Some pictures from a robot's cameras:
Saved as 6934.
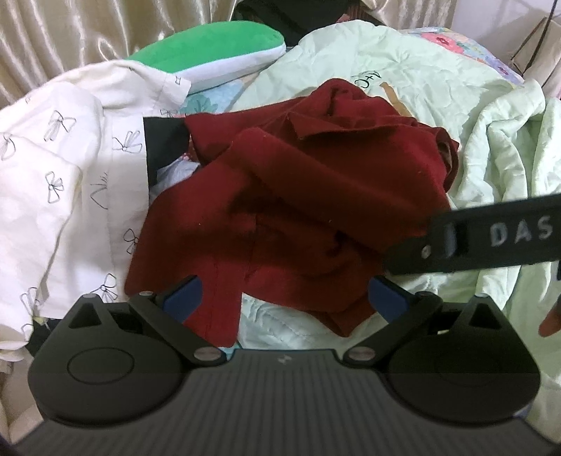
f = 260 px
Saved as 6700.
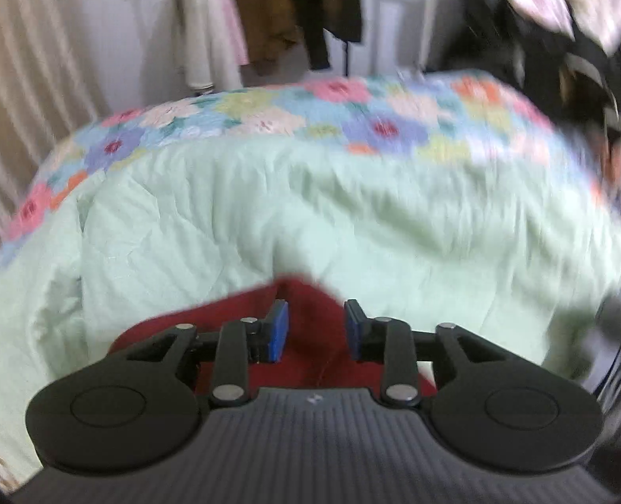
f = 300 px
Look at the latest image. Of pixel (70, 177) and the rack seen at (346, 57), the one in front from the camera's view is pixel (70, 177).
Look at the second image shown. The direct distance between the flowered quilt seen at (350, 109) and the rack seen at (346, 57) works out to 0.48 metres.
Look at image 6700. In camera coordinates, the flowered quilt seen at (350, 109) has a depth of 0.52 metres.
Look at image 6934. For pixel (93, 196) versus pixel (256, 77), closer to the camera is pixel (93, 196).
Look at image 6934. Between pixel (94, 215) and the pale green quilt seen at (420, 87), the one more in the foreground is pixel (94, 215).
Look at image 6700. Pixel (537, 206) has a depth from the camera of 0.30 metres.
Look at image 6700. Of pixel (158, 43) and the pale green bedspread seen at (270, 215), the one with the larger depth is pixel (158, 43).
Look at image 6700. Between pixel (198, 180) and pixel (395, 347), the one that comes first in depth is pixel (395, 347).
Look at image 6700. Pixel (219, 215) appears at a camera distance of 0.29 metres.
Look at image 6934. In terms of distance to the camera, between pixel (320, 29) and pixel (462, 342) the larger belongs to pixel (320, 29).
